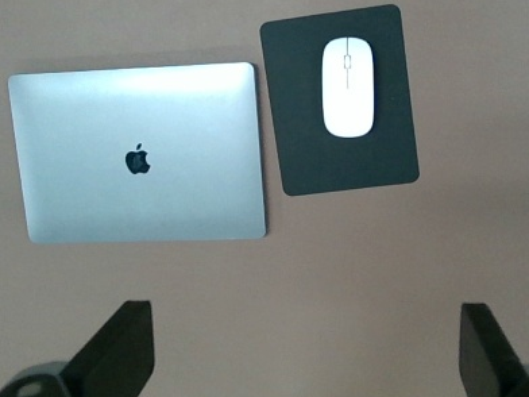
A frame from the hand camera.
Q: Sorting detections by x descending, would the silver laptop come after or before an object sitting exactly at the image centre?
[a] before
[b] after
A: b
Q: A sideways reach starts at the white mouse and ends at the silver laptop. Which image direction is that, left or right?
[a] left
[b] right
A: a
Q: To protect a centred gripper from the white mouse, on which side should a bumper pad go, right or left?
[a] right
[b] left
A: a
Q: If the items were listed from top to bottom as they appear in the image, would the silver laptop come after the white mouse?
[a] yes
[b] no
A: a
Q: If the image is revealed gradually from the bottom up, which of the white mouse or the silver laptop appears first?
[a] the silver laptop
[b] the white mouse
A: a
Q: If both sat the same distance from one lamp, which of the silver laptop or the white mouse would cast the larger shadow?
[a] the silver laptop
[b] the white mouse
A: a
